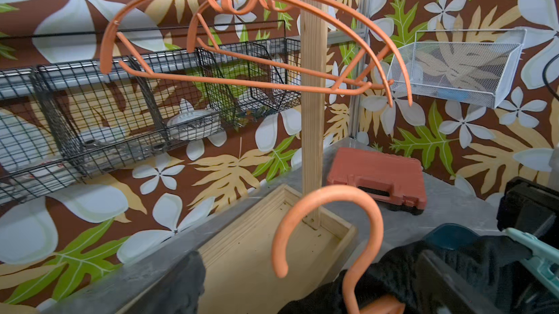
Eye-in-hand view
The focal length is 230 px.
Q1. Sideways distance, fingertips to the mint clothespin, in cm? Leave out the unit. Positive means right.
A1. +17

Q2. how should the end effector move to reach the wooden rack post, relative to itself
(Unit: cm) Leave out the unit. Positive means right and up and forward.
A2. [+0, +6, +34]

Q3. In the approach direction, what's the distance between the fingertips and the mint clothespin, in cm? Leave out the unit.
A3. 4

